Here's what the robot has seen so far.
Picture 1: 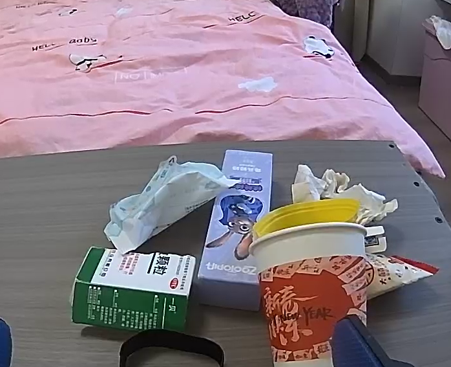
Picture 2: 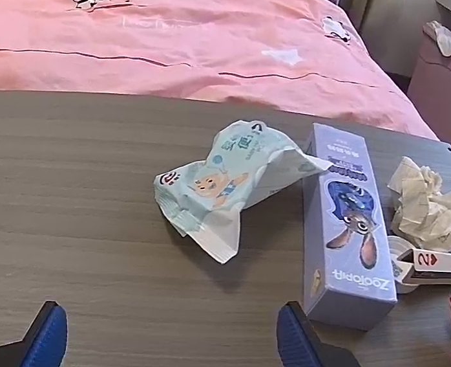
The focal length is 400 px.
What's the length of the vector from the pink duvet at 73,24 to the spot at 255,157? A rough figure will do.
54 centimetres.

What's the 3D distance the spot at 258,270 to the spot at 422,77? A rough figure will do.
184 centimetres.

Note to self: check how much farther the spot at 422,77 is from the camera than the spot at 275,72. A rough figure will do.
108 centimetres.

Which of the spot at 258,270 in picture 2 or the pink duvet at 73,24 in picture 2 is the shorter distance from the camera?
The spot at 258,270 in picture 2.

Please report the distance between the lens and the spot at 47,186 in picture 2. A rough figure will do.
24 centimetres.

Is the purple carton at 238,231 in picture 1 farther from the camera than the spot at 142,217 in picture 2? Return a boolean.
True

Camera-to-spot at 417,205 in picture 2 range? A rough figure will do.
25 centimetres.

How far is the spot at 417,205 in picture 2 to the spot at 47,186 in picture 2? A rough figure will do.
24 centimetres.

